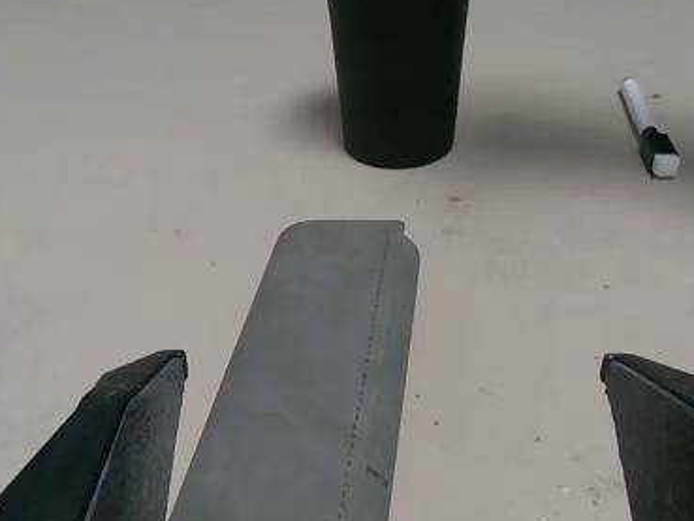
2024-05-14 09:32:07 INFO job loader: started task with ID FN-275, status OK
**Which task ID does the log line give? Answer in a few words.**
Task ID FN-275

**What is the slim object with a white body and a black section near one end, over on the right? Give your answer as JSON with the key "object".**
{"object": "marker pen"}

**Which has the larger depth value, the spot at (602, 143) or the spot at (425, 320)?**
The more distant is the spot at (602, 143).

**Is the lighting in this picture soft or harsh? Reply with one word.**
Soft

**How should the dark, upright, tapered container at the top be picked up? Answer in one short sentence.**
Grip it gently around its sides and keep it upright in case there is something inside.

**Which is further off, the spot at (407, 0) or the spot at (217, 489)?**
The spot at (407, 0) is deeper.

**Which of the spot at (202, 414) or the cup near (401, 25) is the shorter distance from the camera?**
The spot at (202, 414), by the look of it.

